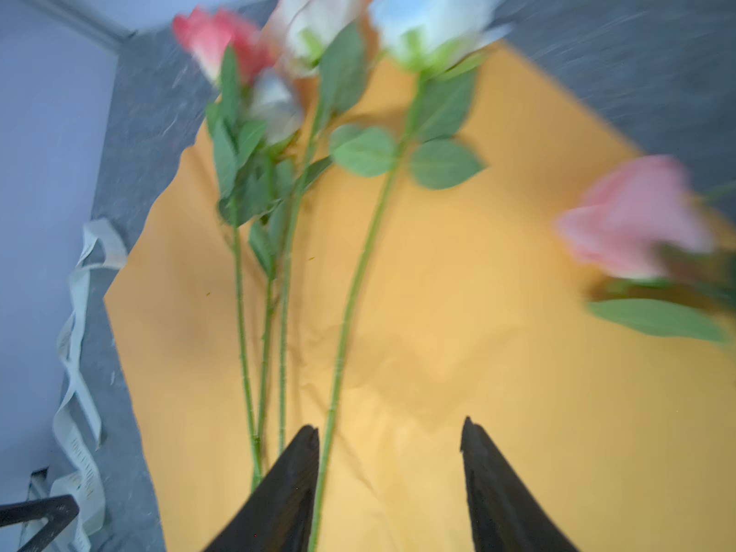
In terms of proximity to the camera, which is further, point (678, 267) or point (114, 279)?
point (114, 279)

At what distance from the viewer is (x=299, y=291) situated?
30.0 cm

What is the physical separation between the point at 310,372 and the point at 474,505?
0.717ft

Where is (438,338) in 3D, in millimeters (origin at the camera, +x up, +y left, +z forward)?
(-42, -52, 223)

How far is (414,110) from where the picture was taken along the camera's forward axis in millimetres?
234

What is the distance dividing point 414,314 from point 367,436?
9.9cm

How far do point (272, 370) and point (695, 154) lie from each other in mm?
347

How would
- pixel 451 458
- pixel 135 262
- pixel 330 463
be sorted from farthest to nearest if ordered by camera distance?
pixel 135 262 → pixel 330 463 → pixel 451 458

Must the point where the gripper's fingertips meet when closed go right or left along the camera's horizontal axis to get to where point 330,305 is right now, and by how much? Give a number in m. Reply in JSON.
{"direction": "left", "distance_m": 0.038}

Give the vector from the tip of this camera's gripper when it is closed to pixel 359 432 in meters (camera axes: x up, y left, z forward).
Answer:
(-0.070, 0.012, 0.159)

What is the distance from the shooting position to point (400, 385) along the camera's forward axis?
0.24m

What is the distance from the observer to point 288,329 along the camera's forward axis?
30.4cm

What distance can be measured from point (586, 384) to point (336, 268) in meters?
0.20

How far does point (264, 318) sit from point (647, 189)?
0.31 meters

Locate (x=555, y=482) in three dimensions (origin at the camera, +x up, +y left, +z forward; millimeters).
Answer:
(-116, -113, 183)

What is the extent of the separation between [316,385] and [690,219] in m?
0.28

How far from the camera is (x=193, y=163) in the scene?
1.328 feet

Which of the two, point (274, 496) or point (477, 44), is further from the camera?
point (477, 44)

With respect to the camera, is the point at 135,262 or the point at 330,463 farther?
the point at 135,262

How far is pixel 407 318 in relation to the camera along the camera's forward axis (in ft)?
0.78

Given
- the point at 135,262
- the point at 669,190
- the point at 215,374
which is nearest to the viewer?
the point at 669,190

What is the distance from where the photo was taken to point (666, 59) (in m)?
0.16

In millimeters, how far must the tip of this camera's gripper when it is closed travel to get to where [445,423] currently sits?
140

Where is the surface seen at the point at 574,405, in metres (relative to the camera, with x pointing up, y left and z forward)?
(-0.073, -0.124, 0.179)

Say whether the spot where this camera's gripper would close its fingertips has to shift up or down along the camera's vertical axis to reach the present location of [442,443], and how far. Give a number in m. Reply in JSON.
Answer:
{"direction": "down", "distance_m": 0.062}

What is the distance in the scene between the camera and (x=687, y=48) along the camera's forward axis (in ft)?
0.52

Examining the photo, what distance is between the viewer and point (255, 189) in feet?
0.98
